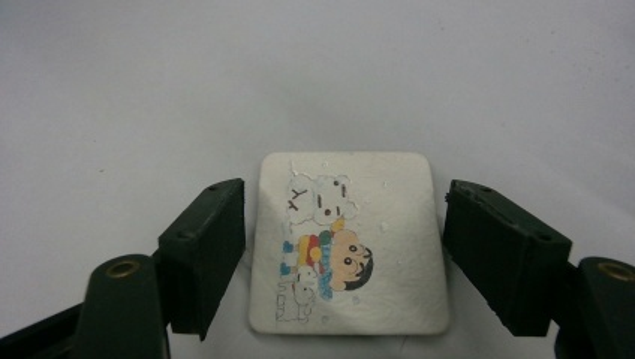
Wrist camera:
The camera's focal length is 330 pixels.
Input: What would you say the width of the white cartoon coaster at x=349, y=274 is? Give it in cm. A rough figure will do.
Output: 5 centimetres
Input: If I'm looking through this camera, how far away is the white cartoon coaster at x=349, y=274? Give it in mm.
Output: 96 millimetres
